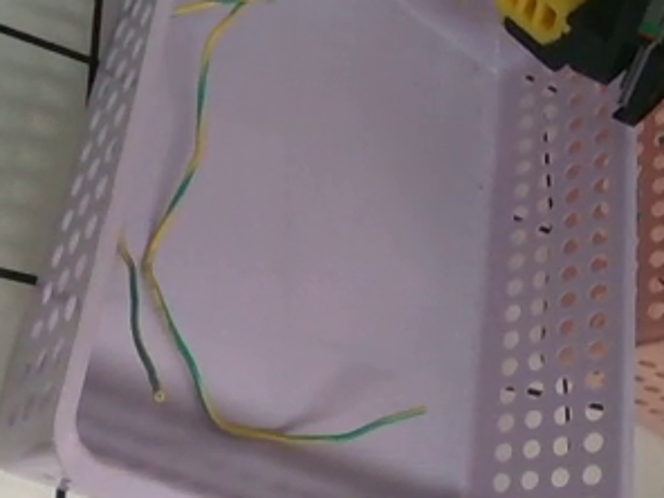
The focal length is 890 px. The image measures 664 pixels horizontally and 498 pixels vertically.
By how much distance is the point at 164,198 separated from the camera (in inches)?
14.45

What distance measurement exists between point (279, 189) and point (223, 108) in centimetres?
4.4

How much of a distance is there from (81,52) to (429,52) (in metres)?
0.22

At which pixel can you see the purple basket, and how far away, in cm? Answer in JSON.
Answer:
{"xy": [84, 339], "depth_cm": 23.7}

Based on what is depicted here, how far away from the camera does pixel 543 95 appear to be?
0.52 metres

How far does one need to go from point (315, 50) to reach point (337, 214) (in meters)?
0.09

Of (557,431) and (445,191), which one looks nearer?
(557,431)

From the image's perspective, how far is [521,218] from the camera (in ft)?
1.64

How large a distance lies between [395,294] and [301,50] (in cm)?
12.8

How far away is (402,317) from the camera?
441 millimetres

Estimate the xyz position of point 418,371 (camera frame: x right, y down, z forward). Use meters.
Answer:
(0.041, 0.060, 0.437)

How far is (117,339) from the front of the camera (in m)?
0.33

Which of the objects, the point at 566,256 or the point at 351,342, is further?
the point at 566,256

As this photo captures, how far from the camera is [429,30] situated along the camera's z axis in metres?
0.52

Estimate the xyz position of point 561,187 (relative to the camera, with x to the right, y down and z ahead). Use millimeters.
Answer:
(115, -30, 481)

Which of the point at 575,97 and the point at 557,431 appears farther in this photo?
the point at 575,97

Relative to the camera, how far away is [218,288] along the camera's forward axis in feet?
1.22

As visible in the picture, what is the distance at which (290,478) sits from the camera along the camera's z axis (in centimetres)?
36.8
